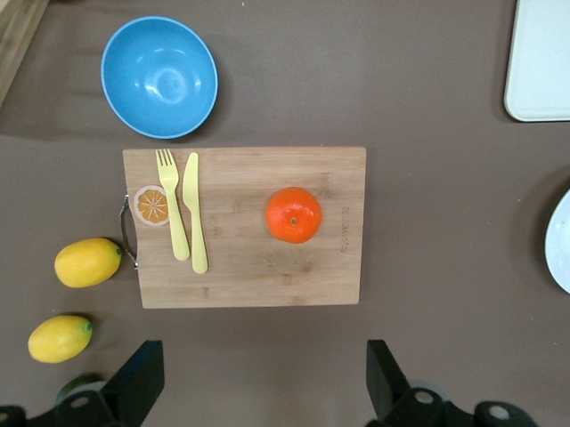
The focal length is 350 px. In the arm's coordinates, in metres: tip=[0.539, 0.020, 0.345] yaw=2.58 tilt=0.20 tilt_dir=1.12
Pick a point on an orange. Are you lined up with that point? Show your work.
Orange: pixel (294, 213)
Going straight down, the gripper lands at: (273, 201)
Error right in the picture: about 0.025 m
Error up in the picture: about -0.013 m
Picture right, in the arm's axes = (cos(yaw), sin(yaw)) = (cos(2.58), sin(2.58)) = (-0.846, 0.533)
Picture up, in the arm's axes = (-sin(yaw), cos(yaw)) = (-0.533, -0.846)
Move = error right * picture right + error up * picture up = 0.025 * (-0.846, 0.533) + (-0.013) * (-0.533, -0.846) = (-0.014, 0.024) m
New position = tip + move = (0.539, 0.020) + (-0.014, 0.024) = (0.525, 0.044) m
Length of the move = sqrt((-0.014)^2 + 0.024^2) = 0.028 m
Lined up (within 0.02 m)? 0.028 >= 0.02, so no
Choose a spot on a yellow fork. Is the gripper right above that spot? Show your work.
Yellow fork: pixel (165, 160)
Going straight down, the gripper lands at: (273, 201)
Error right in the picture: about -0.146 m
Error up in the picture: about 0.051 m
Picture right, in the arm's axes = (cos(yaw), sin(yaw)) = (cos(2.58), sin(2.58)) = (-0.846, 0.533)
Picture up, in the arm's axes = (-sin(yaw), cos(yaw)) = (-0.533, -0.846)
Move = error right * picture right + error up * picture up = -0.146 * (-0.846, 0.533) + 0.051 * (-0.533, -0.846) = (0.096, -0.121) m
New position = tip + move = (0.539, 0.020) + (0.096, -0.121) = (0.635, -0.101) m
Length of the move = sqrt(0.096^2 + (-0.121)^2) = 0.154 m
Lined up (within 0.02 m)? 0.154 >= 0.02, so no
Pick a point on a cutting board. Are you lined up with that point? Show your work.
Cutting board: pixel (258, 270)
Going straight down, the gripper lands at: (273, 201)
Error right in the picture: about -0.027 m
Error up in the picture: about -0.114 m
Picture right, in the arm's axes = (cos(yaw), sin(yaw)) = (cos(2.58), sin(2.58)) = (-0.846, 0.533)
Picture up, in the arm's axes = (-sin(yaw), cos(yaw)) = (-0.533, -0.846)
Move = error right * picture right + error up * picture up = -0.027 * (-0.846, 0.533) + (-0.114) * (-0.533, -0.846) = (0.084, 0.082) m
New position = tip + move = (0.539, 0.020) + (0.084, 0.082) = (0.623, 0.102) m
Length of the move = sqrt(0.084^2 + 0.082^2) = 0.117 m
Lined up (within 0.02 m)? 0.117 >= 0.02, so no
